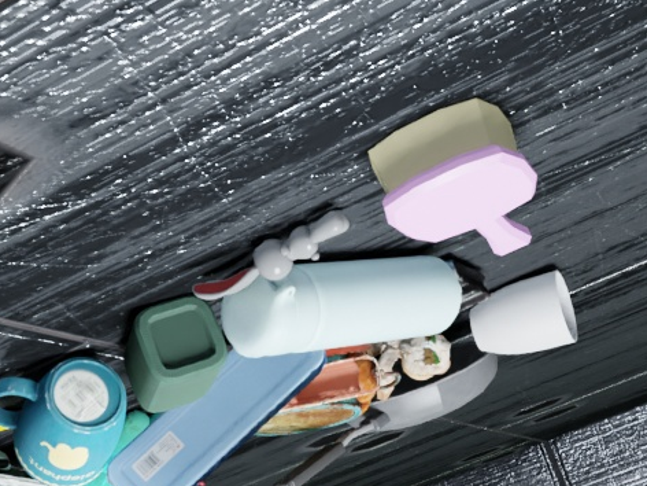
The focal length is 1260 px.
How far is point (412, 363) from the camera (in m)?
1.173
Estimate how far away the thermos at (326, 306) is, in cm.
95.8
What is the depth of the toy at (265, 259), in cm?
85.4
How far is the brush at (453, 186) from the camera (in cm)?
83.3
